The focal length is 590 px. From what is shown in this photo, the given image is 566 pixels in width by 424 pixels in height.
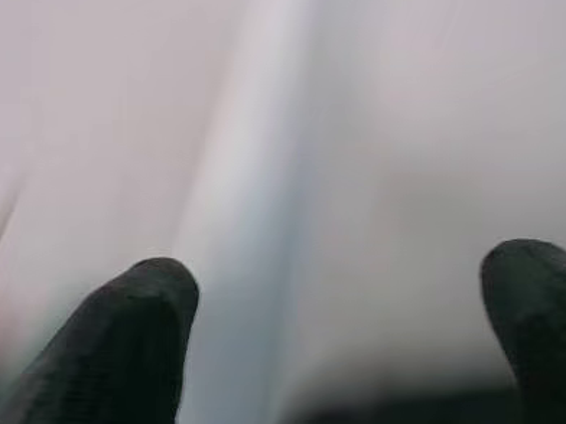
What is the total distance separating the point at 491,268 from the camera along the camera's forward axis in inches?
3.82

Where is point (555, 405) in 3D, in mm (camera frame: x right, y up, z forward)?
(33, -24, 70)

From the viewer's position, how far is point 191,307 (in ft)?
0.319

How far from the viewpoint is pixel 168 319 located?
8.5 centimetres

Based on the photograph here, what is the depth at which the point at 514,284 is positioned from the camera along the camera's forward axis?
0.085m

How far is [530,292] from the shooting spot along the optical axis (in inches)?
3.15

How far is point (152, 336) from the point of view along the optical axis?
0.259 feet

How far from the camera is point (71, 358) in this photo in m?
0.069

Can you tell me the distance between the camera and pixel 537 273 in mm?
83

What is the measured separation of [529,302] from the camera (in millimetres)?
79
